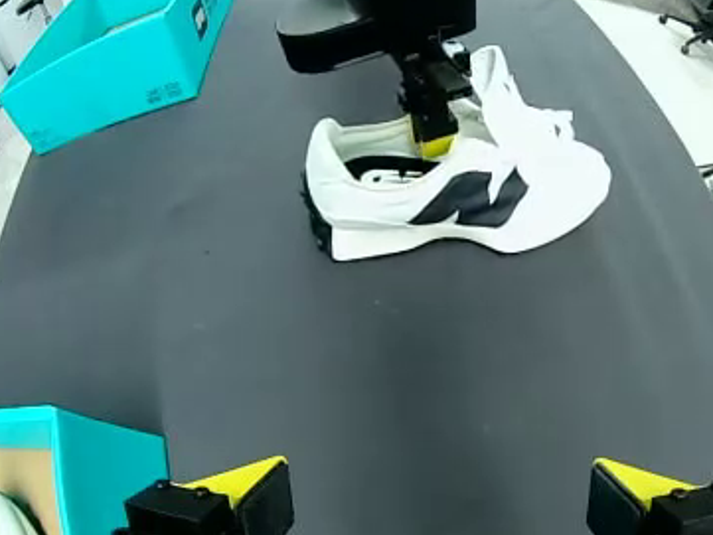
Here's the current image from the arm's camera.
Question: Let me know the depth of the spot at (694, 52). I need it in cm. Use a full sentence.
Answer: The image puts the spot at (694, 52) at a depth of 189 cm.

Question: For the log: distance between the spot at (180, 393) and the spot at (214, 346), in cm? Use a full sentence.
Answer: The real-world distance between the spot at (180, 393) and the spot at (214, 346) is approximately 5 cm.

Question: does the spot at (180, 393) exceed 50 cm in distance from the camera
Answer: no

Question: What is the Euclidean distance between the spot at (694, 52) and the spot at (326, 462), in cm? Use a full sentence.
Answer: The spot at (694, 52) and the spot at (326, 462) sit about 324 cm from each other.

